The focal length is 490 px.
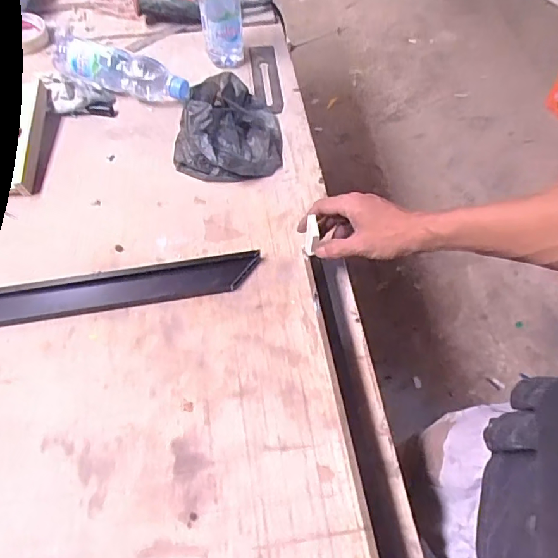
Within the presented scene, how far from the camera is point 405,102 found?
202.6cm

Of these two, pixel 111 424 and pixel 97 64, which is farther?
pixel 97 64

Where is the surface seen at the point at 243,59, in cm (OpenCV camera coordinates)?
(-6.2, -38.9, 86.3)

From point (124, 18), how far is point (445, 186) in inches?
50.61

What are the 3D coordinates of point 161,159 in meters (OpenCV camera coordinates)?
(-0.179, -0.183, 0.742)

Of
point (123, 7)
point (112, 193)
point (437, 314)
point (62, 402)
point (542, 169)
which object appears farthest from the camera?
point (542, 169)

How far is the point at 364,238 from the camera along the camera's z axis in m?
0.549

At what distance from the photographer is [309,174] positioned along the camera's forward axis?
0.728m

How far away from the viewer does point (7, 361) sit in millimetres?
577

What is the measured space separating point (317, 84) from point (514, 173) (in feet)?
2.882

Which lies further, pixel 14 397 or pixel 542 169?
pixel 542 169

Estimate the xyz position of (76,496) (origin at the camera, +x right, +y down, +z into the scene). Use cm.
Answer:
(-20.9, 22.4, 50.1)

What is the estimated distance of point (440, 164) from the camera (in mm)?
1856

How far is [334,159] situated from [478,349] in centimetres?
96.5

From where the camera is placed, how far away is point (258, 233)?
0.676m

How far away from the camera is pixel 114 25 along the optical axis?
935 millimetres

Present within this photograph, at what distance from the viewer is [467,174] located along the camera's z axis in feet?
6.038

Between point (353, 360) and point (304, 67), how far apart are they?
1.847 m

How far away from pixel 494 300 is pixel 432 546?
1028mm

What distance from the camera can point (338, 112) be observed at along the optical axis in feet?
6.709

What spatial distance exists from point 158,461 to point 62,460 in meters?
0.101

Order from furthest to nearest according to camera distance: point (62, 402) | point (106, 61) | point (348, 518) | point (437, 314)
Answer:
point (437, 314) > point (106, 61) > point (62, 402) > point (348, 518)

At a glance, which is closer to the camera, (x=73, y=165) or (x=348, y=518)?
(x=348, y=518)
